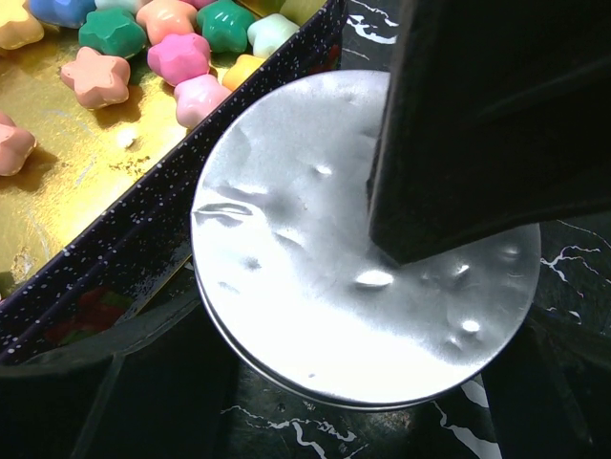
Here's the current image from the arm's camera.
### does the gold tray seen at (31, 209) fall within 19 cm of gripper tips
Yes.

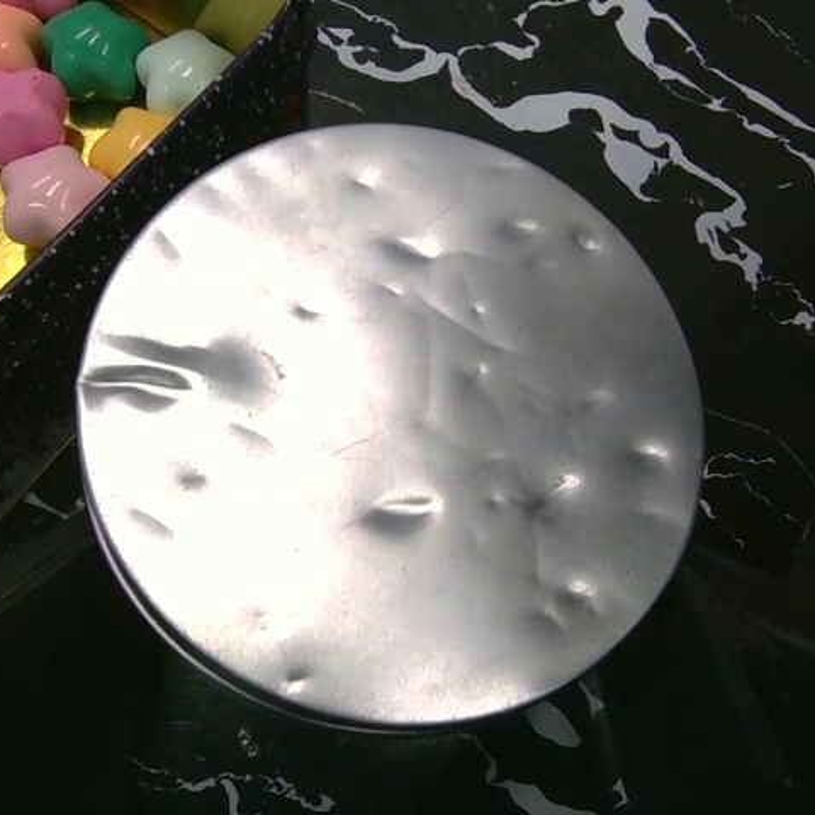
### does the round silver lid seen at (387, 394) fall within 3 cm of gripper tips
No.

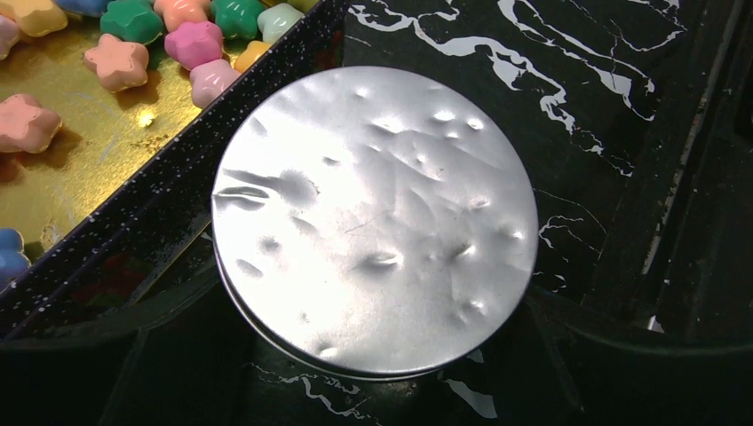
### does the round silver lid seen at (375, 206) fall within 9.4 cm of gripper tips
Yes.

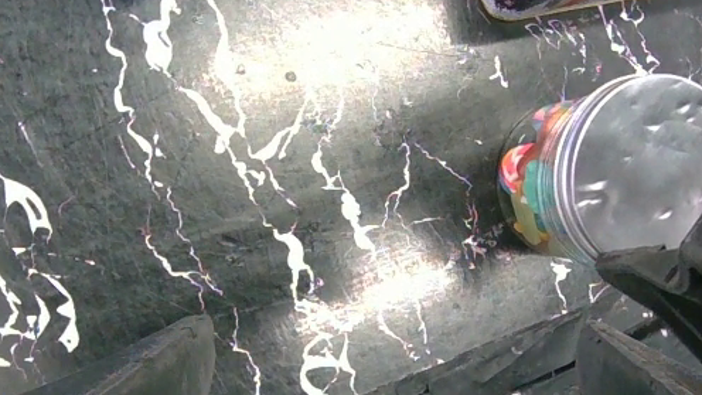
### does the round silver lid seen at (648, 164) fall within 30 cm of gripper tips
Yes.

